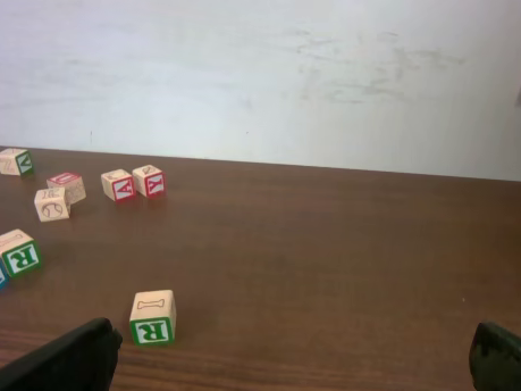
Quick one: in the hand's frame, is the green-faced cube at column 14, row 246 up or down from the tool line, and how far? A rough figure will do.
The up/down move of the end effector in its own frame that lines it up with the green-faced cube at column 14, row 246 is 11 cm down.
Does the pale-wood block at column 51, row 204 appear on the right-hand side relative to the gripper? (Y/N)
N
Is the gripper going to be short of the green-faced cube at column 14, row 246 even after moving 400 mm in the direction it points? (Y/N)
N
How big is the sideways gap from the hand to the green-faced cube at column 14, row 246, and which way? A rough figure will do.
From here, 27 cm left.
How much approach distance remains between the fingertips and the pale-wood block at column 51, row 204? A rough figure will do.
Approximately 32 cm.
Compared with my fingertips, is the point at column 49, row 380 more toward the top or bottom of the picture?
The point at column 49, row 380 is closer to the bottom edge than the fingertips.
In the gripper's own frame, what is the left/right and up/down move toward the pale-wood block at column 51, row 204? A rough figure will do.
To center the pale-wood block at column 51, row 204 on the tool axis, the gripper moves 29 cm left and 11 cm down.
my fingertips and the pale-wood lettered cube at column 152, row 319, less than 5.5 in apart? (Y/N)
N
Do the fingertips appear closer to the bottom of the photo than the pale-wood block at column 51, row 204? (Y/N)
Y.
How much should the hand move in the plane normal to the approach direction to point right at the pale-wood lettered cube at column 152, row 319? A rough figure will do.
Move the gripper 11 cm left and 13 cm down.
